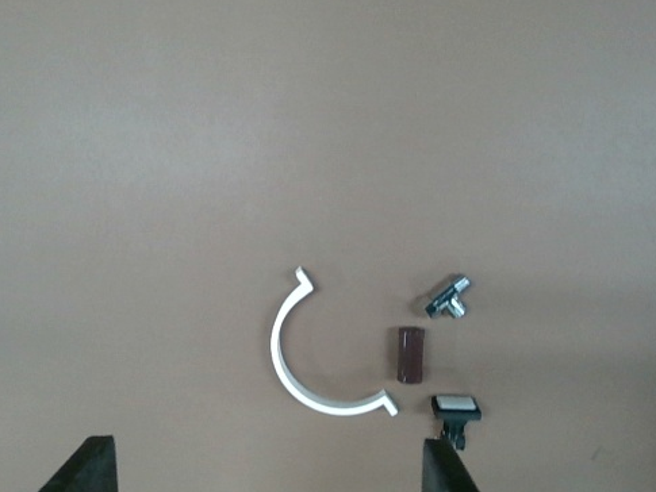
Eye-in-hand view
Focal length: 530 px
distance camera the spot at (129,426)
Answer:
From the viewpoint of this photo, the spot at (129,426) is 623mm away.
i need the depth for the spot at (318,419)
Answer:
Looking through the camera, the spot at (318,419) is about 618mm away.
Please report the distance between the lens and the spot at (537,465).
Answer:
The depth at the spot at (537,465) is 619mm.
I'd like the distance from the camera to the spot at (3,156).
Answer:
The camera sees the spot at (3,156) at a depth of 600mm.
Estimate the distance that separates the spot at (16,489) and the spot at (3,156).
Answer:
The segment joining the spot at (16,489) and the spot at (3,156) has a length of 419mm.
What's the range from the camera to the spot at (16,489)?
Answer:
Looking through the camera, the spot at (16,489) is about 631mm away.
